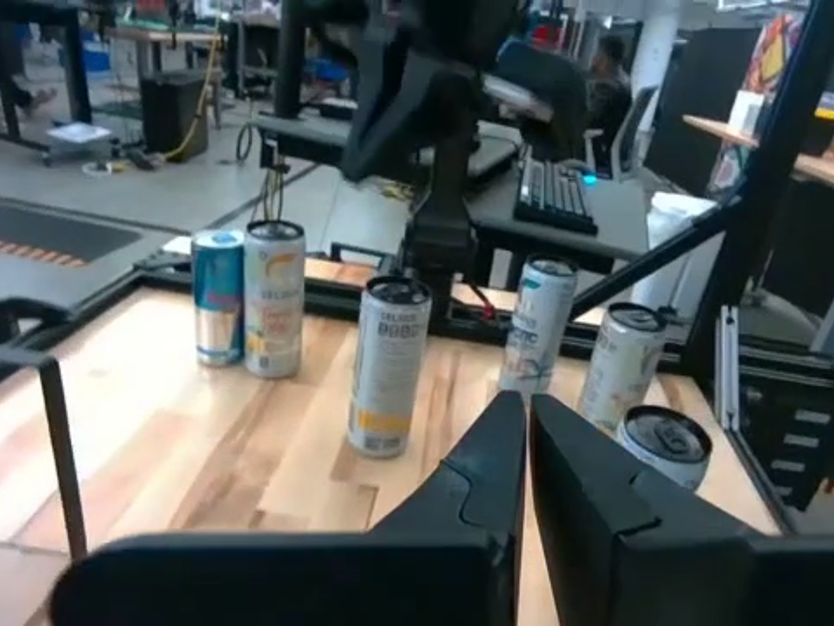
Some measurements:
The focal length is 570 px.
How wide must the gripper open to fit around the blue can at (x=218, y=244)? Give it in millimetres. About 46 millimeters.
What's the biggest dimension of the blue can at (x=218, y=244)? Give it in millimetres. 138 millimeters, roughly.
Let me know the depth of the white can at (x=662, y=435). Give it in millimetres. Approximately 337 millimeters.
